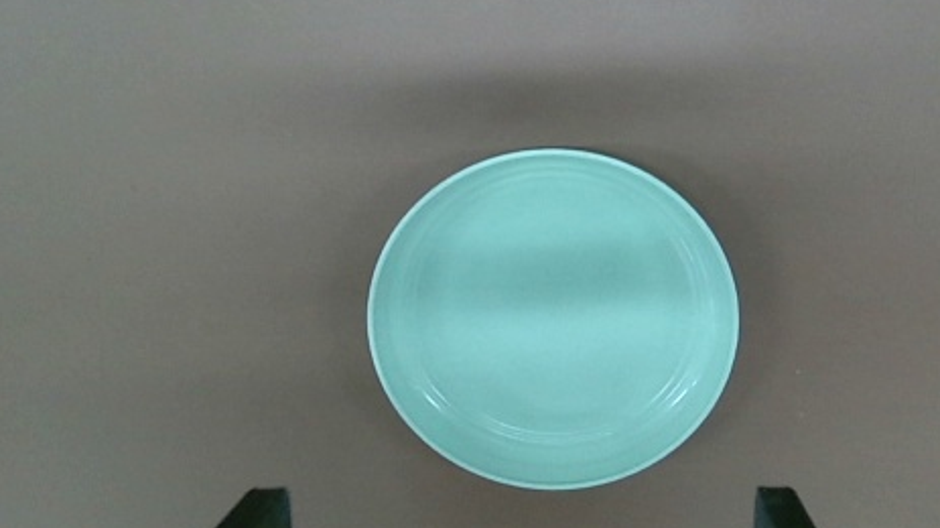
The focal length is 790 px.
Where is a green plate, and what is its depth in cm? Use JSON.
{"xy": [557, 311], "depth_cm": 44.0}
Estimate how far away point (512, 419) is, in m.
0.455
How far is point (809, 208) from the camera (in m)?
0.430
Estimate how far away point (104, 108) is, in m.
0.412
